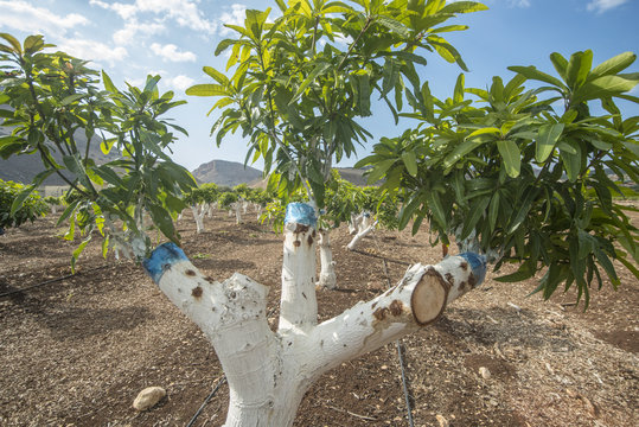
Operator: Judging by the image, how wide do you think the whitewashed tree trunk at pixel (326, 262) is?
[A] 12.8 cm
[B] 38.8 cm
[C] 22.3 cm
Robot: A
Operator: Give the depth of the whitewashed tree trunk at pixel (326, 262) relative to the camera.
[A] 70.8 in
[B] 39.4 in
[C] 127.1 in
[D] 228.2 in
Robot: C
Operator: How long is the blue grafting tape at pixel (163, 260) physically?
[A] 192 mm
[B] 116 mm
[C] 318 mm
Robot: B
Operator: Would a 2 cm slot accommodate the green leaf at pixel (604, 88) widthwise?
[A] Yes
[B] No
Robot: B
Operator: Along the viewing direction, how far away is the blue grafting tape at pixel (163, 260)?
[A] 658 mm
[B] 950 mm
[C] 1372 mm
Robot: B
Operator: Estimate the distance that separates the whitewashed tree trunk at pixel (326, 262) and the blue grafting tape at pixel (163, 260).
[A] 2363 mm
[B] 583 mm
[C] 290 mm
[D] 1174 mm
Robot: A
